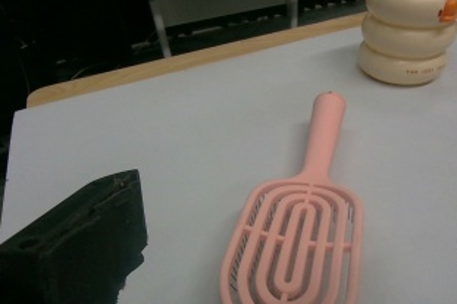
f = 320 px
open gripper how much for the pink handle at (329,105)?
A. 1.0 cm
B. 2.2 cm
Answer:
B
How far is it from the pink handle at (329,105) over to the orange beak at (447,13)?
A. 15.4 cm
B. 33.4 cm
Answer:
A
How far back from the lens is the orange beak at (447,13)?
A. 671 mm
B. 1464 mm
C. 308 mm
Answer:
C
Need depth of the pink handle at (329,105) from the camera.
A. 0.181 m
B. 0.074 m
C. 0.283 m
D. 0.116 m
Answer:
C
